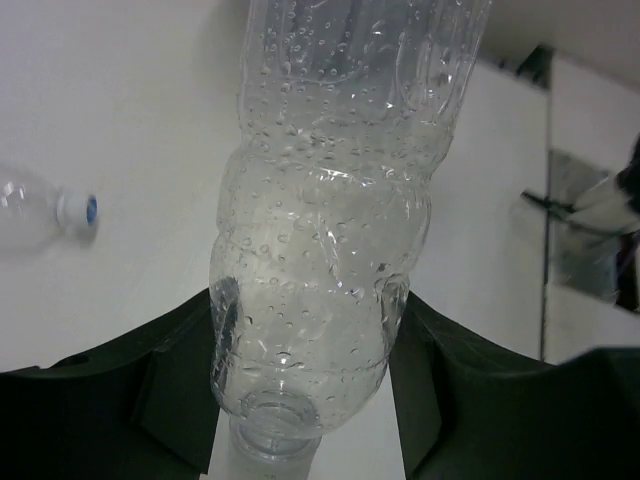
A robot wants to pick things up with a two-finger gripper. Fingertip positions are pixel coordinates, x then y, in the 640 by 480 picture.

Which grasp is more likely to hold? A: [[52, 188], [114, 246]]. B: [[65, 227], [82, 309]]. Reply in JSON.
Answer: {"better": "A", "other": "finger_hits_object"}

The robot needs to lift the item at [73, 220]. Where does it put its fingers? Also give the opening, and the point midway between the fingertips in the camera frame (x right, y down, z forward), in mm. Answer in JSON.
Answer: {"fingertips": [[20, 222], [126, 216]], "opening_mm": 83, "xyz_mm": [-220, -19, 344]}

